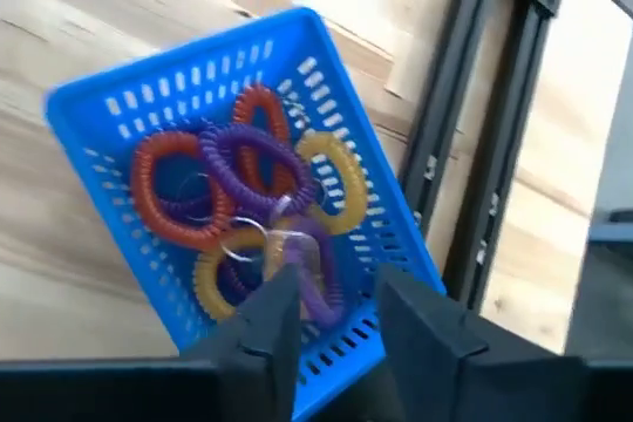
Shift needed to aim at the blue basket at [127, 106], excluding any forward motion? Tell me briefly. -> Roughly 3.2 inches left and 1.7 inches up.
depth of the blue basket at [127, 106]
Tell me briefly. -> The camera is 5.8 inches from the blue basket at [127, 106].
